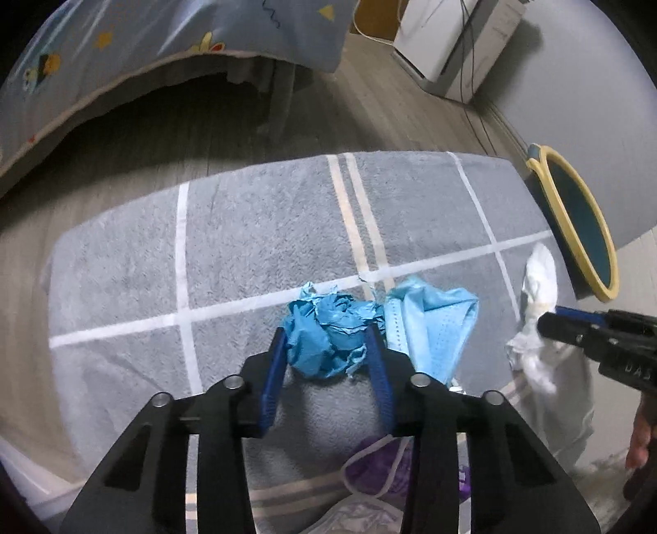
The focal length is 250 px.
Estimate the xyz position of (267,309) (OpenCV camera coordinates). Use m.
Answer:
(-0.036, 0.023, 0.145)

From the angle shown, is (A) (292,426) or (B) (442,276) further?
(B) (442,276)

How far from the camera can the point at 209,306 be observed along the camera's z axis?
0.138 metres

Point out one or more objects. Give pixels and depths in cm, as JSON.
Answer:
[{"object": "purple mask", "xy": [378, 464], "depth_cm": 10.2}, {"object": "light blue face mask", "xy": [435, 325], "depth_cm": 11.6}, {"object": "crumpled blue paper ball", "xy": [329, 333], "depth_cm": 11.5}, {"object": "grey rug", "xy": [255, 230], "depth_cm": 15.9}]

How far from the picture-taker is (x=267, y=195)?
16.8 centimetres

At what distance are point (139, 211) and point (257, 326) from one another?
126mm

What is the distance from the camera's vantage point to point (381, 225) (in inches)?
6.96

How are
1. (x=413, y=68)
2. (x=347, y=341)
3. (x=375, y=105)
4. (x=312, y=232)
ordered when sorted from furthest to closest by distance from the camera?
(x=413, y=68) → (x=375, y=105) → (x=312, y=232) → (x=347, y=341)

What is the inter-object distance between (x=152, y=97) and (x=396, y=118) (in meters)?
0.744

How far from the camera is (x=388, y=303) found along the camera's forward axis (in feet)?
0.420

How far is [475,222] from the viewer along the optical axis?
0.644 feet

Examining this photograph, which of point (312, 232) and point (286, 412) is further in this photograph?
point (312, 232)

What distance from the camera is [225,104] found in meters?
0.511

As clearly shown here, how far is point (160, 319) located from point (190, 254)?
46 millimetres

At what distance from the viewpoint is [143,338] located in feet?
0.401

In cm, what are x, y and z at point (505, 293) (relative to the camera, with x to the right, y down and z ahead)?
(15.1, 1.9, 17.9)

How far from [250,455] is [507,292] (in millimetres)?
229

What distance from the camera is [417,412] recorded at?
0.065 metres
